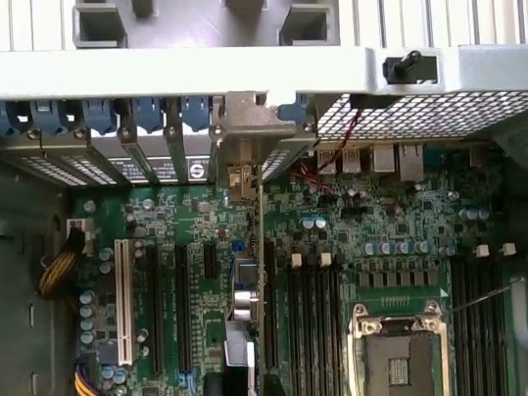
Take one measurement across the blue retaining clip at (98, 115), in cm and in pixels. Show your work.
Physical size ~ 1.3 cm
Edges: (85, 118), (116, 113)
Apparent size = sqrt((116 - 85)**2 + (118 - 113)**2) = 31 px
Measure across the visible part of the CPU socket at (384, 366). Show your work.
Physical size ~ 7.6 cm
Edges: (348, 368), (448, 364)
Apparent size = sqrt((448 - 348)**2 + (368 - 364)**2) = 100 px
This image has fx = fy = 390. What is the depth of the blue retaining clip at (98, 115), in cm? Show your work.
Depth = focal length * physical size / apparent size = 390 * 1.3 / 31 = 16.4 cm
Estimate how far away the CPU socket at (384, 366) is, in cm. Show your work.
Depth = focal length * physical size / apparent size = 390 * 7.6 / 100 = 29.6 cm
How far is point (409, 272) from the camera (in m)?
0.284
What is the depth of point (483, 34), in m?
0.322
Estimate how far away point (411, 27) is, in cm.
31.9
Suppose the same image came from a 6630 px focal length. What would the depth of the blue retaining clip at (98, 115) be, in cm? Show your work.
Depth = focal length * physical size / apparent size = 6630 * 1.3 / 31 = 278.0 cm
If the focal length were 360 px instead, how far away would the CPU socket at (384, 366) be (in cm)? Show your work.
Depth = focal length * physical size / apparent size = 360 * 7.6 / 100 = 27.4 cm
